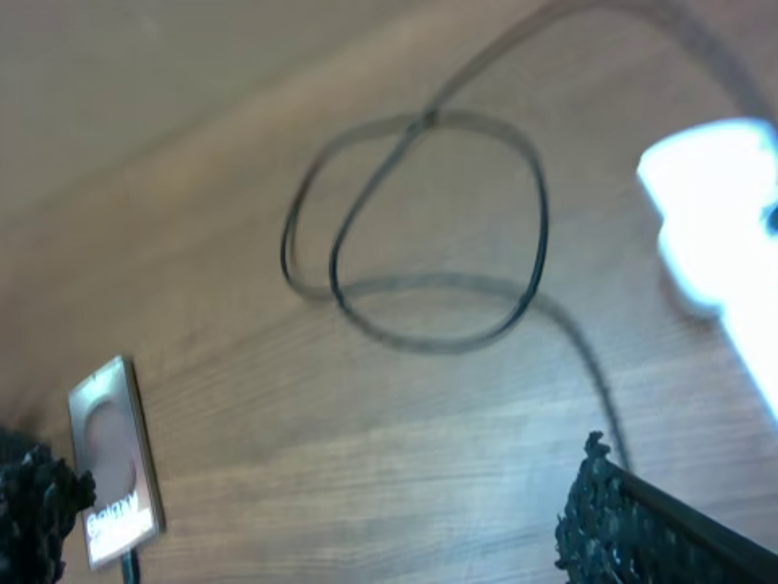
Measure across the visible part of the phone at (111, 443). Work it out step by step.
Real span ≈ 16.4 cm
Edge pixels: (101, 368), (127, 552)
Apparent span = √((127 - 101)² + (552 - 368)²) = 186 px
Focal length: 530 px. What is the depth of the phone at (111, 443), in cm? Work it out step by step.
Depth = focal length · real span / apparent span = 530 · 16.4 / 186 = 46.7 cm
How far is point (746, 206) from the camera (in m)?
0.261
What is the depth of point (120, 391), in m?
0.469
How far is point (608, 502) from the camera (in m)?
0.083
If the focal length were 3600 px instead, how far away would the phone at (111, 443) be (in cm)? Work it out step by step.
Depth = focal length · real span / apparent span = 3600 · 16.4 / 186 = 317.4 cm
